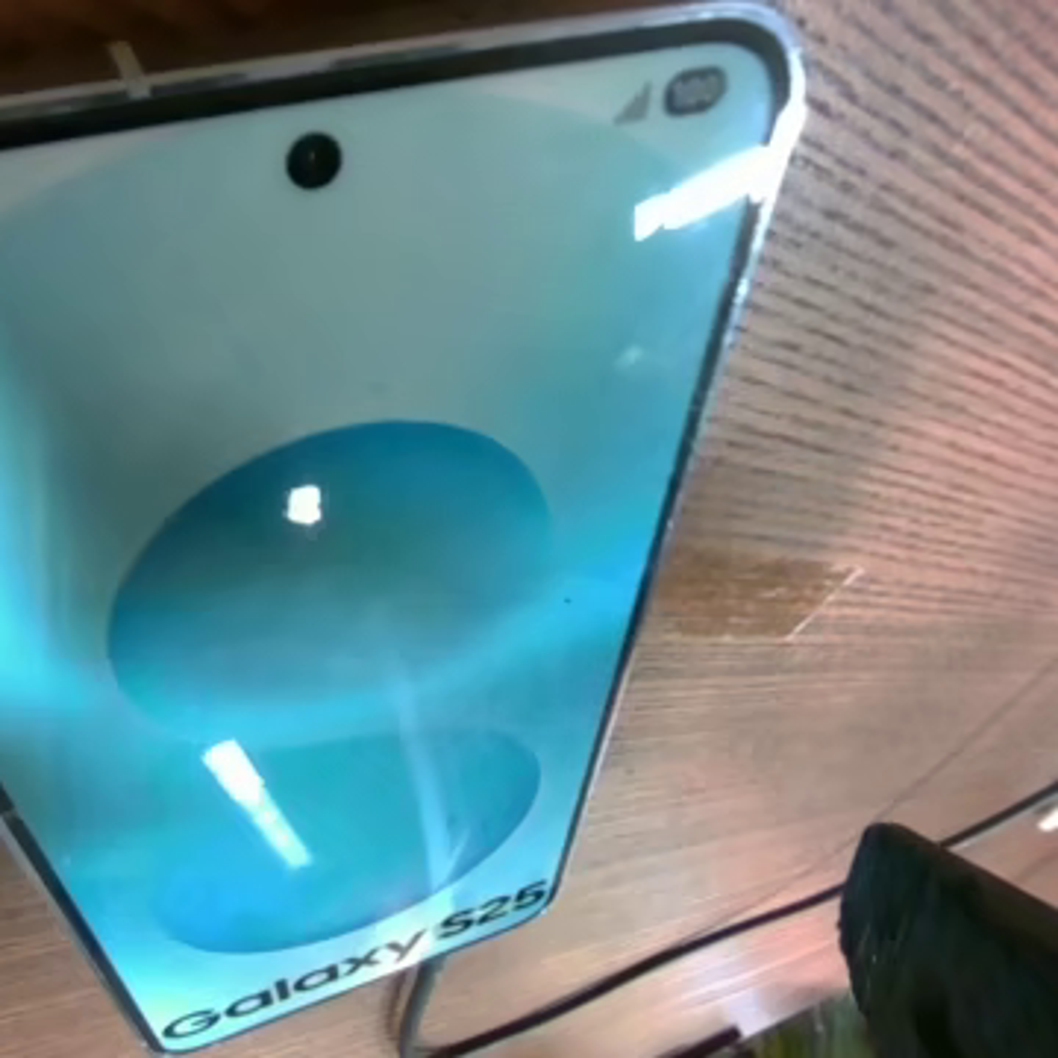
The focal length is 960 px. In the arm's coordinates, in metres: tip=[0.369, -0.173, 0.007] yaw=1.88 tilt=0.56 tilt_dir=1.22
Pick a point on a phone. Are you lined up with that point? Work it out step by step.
Phone: pixel (207, 357)
Going straight down, the gripper lands at: (341, 769)
Gap right in the image ~ -0.008 m
Gap up in the image ~ 0.055 m
Image right, in the arm's axes = (cos(yaw), sin(yaw)) = (cos(1.88), sin(1.88)) = (-0.304, 0.953)
Image up, in the arm's axes = (-sin(yaw), cos(yaw)) = (-0.953, -0.304)
Move = gap right * image right + gap up * image up = -0.008 * (-0.304, 0.953) + 0.055 * (-0.953, -0.304) = (-0.050, -0.024) m
Goal = tip + move = (0.369, -0.173) + (-0.050, -0.024) = (0.319, -0.197) m
Distance to move = sqrt((-0.050)**2 + (-0.024)**2) = 0.055 m
Lined up (within 0.02 m)? 0.055 >= 0.02, so no
